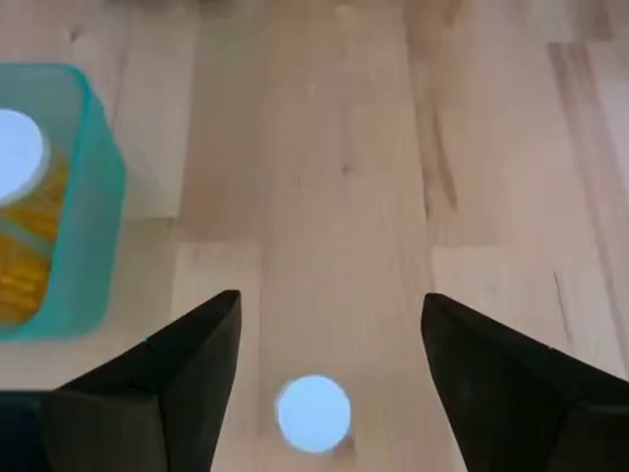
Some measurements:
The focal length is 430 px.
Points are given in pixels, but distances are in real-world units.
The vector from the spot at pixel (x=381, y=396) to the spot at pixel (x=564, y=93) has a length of 226 millimetres.
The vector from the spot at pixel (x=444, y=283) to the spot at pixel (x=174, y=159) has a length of 173 millimetres.
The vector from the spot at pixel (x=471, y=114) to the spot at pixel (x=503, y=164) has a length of 39 millimetres.
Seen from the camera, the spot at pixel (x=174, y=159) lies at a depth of 253 millimetres.
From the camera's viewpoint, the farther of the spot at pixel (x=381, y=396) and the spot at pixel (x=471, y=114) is the spot at pixel (x=471, y=114).
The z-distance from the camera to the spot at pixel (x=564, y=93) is 281 millimetres.
